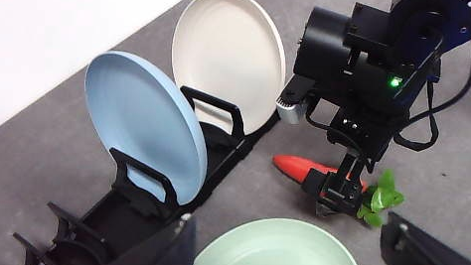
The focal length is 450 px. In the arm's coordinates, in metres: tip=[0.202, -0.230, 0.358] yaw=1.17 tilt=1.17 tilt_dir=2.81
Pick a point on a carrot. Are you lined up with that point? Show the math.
Carrot: pixel (298, 168)
Going straight down, the gripper lands: below the picture
Error right in the picture ≈ -0.041 m
Error up in the picture ≈ 0.313 m
Picture right, in the arm's axes = (cos(yaw), sin(yaw)) = (cos(1.17), sin(1.17)) = (0.390, 0.921)
Picture up, in the arm's axes = (-sin(yaw), cos(yaw)) = (-0.921, 0.390)
Move = error right · picture right + error up · picture up = -0.041 · (0.390, 0.921) + 0.313 · (-0.921, 0.390) = (-0.304, 0.084) m
Goal = tip + move = (0.202, -0.230) + (-0.304, 0.084) = (-0.102, -0.146) m
Length of the move = √((-0.304)² + 0.084²) = 0.315 m
Lined up (within 0.02 m)? 0.315 ≥ 0.02, so no
